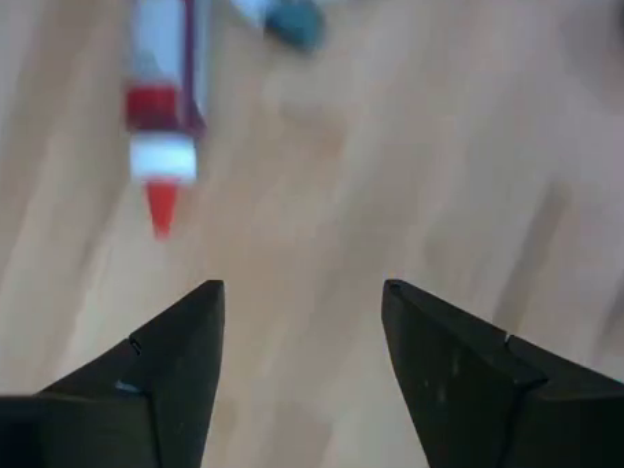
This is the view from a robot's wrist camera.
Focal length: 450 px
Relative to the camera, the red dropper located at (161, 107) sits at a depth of 0.174 m.
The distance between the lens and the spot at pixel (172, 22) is 0.176 m.
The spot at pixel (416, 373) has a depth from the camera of 0.095 m.
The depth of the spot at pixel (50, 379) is 0.209 m.
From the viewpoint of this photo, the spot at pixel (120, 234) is 0.207 m away.
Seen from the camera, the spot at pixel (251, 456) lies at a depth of 0.206 m.
